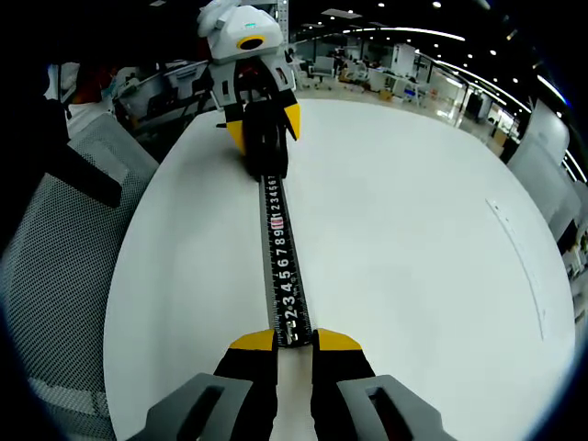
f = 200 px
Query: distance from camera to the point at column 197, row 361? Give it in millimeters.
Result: 109 mm.
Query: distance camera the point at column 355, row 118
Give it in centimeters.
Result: 35.2 cm.
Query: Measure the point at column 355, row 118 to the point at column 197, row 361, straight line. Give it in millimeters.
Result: 464 mm.
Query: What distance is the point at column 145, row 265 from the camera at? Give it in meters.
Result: 0.152 m.
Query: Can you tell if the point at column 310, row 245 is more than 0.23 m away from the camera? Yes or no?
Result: No.
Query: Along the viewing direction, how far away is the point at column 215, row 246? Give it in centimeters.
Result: 16.7 cm.
